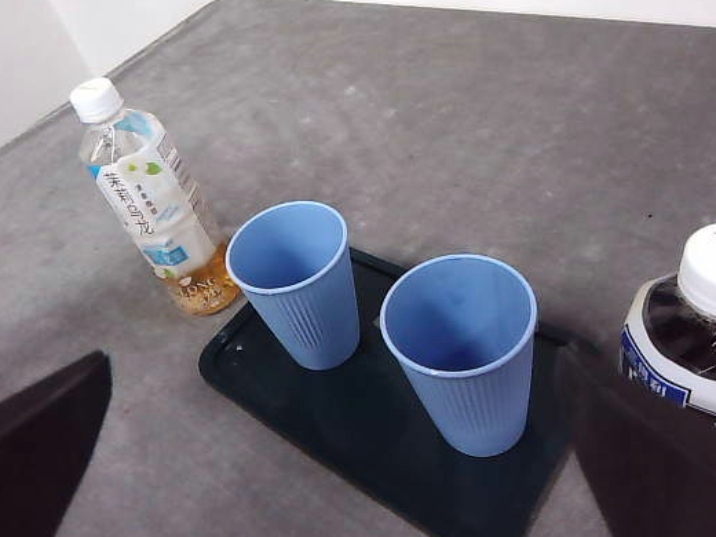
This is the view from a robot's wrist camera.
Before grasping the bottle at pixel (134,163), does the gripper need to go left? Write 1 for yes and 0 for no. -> 1
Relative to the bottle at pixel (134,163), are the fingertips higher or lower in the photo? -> lower
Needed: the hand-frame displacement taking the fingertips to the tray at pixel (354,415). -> 14 mm to the right, 203 mm down, 239 mm forward
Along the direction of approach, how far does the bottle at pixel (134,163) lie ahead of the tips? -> approx. 293 mm
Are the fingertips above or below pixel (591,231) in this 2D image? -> below
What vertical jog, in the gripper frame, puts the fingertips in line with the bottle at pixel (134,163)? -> 42 mm down
